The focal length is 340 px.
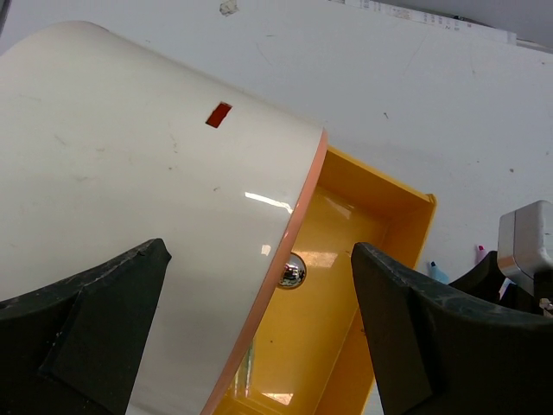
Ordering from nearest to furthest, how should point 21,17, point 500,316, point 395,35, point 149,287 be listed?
1. point 500,316
2. point 149,287
3. point 21,17
4. point 395,35

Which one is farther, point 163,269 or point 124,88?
point 124,88

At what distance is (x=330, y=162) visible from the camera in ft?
0.91

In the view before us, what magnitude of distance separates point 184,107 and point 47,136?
6.5 cm

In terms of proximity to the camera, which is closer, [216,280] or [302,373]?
[216,280]

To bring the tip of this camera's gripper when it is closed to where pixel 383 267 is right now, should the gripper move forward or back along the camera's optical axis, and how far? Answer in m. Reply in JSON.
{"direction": "back", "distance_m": 0.040}

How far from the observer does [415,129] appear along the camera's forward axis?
479 millimetres

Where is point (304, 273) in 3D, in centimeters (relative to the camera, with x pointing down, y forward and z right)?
(3.7, 19.9, 2.0)

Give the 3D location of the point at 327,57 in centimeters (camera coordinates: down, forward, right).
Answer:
(-21.8, 48.1, 8.2)

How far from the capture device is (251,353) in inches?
11.47

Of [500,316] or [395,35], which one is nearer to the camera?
[500,316]

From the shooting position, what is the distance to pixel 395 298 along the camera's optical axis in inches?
3.83

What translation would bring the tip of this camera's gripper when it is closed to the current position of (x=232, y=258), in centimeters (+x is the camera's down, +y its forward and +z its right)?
(0.5, 0.5, -1.2)

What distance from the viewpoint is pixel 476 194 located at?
474 mm

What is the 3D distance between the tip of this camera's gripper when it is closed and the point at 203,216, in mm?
30

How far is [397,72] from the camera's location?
0.49 meters

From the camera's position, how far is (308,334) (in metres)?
0.30

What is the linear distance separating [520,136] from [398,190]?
0.38m

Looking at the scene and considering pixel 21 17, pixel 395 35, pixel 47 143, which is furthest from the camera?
pixel 395 35

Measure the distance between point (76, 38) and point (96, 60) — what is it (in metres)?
0.02

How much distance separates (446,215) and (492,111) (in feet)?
0.63

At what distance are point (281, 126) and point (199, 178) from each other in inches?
2.31

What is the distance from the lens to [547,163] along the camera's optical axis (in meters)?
0.50

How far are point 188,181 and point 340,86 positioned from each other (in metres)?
0.38

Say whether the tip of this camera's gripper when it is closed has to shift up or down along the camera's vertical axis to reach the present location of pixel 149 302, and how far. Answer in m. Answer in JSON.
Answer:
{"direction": "down", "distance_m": 0.019}

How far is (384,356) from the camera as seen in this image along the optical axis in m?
0.11

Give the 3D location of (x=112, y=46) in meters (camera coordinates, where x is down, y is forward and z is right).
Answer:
(-0.093, 0.190, -0.089)
